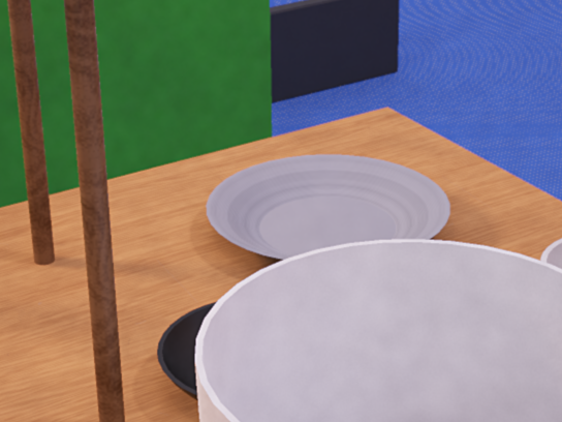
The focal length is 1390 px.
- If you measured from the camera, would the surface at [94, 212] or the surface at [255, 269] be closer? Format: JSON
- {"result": "surface at [94, 212]"}
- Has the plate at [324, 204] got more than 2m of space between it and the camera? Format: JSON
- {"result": false}
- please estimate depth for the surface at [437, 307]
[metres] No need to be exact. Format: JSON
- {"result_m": 0.72}
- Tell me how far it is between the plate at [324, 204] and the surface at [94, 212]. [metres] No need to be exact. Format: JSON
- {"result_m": 0.32}
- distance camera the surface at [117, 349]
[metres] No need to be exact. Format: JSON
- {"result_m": 0.73}
